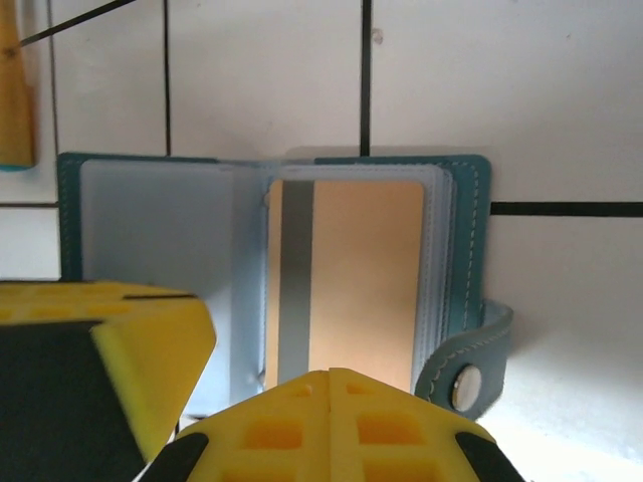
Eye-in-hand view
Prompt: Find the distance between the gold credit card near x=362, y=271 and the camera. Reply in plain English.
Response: In this image, the depth of the gold credit card near x=362, y=271 is roughly 12.5 cm.

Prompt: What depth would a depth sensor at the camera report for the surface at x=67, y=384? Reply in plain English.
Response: Relative to the camera, the surface at x=67, y=384 sits at a depth of 7.9 cm.

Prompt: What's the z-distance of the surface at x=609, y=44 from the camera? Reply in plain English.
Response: The distance from the camera to the surface at x=609, y=44 is 9.9 cm.

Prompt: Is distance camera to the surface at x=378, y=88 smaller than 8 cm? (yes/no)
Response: No

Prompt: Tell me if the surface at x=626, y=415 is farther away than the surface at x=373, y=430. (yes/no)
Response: Yes

